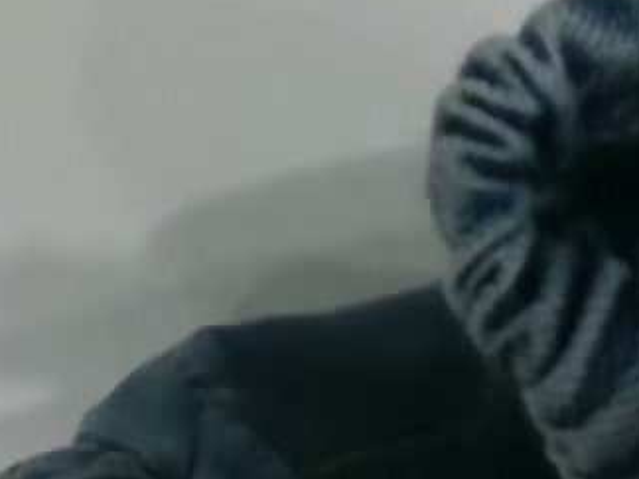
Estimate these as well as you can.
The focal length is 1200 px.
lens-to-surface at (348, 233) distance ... 38.0 centimetres.
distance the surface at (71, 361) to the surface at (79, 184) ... 5.5 centimetres.
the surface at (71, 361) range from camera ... 37.2 centimetres.
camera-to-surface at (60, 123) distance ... 37.7 centimetres.
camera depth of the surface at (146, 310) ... 37.4 centimetres.
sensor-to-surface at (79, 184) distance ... 37.6 centimetres.
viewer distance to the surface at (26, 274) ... 37.3 centimetres.
